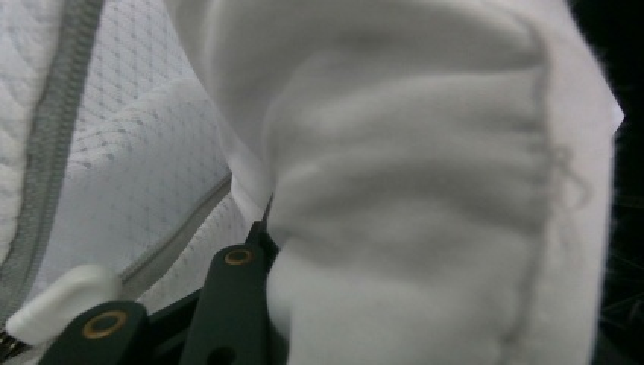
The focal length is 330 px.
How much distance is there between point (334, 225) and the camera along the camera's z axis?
66 mm

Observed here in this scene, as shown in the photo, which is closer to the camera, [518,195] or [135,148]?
[518,195]

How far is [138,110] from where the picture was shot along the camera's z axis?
12.4 centimetres

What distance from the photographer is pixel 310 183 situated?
6.7cm

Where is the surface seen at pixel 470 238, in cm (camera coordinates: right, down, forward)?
(2.6, 1.0, 5.8)

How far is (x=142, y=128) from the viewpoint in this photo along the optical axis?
0.12 m

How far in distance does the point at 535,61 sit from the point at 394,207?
34mm

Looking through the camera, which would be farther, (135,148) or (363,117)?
(135,148)

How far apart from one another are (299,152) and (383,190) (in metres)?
0.02

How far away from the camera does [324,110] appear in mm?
66

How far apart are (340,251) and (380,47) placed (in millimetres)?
39

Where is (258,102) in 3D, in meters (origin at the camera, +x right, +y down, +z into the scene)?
(-0.014, -0.018, 0.075)

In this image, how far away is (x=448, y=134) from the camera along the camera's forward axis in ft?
0.18

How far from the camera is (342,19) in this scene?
0.201ft

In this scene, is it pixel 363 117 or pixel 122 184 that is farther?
pixel 122 184

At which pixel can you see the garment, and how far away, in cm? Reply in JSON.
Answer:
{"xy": [410, 189], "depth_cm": 6.0}

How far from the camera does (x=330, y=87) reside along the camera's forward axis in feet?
0.22
